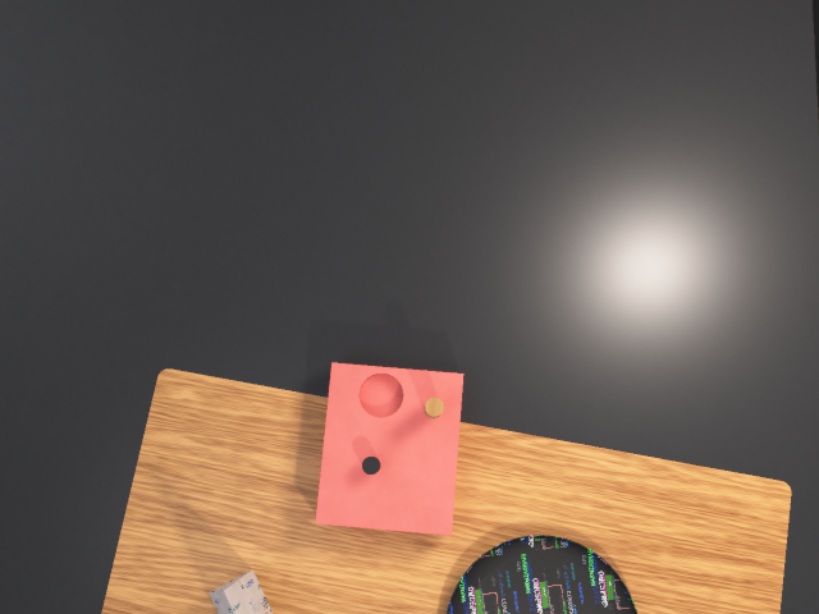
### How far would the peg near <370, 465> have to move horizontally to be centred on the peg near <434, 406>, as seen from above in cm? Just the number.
8.1

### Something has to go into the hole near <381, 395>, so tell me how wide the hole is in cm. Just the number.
4.4

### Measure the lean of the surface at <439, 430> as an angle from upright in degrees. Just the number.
90

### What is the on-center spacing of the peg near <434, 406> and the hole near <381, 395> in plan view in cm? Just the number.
5.3

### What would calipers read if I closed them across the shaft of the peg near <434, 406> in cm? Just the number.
1.8

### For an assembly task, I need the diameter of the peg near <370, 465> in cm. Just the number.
1.7

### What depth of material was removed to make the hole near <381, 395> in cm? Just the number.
1.2

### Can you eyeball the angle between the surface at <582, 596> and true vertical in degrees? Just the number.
90

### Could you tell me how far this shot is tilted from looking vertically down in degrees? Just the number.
10

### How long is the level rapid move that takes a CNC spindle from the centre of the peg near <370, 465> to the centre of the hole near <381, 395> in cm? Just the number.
6.9

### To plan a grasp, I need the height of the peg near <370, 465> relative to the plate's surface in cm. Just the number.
2.0

